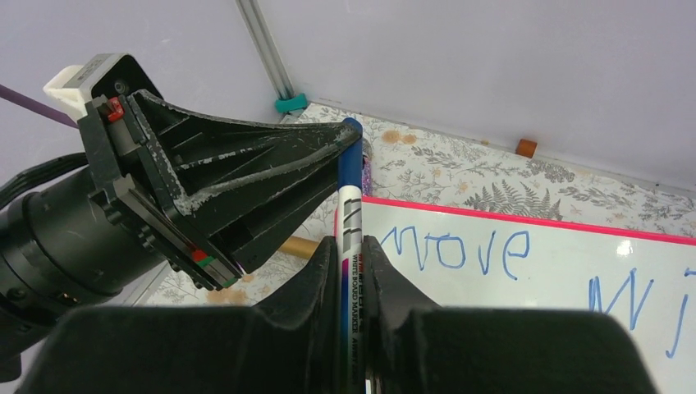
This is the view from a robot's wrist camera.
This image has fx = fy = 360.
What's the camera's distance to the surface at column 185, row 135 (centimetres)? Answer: 17.4
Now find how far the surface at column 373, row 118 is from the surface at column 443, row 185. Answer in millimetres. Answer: 246
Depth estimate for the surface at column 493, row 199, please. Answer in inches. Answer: 24.3
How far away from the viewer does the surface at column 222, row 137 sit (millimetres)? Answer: 173
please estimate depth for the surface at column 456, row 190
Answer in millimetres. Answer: 645
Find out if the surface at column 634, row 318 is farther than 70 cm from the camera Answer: nope
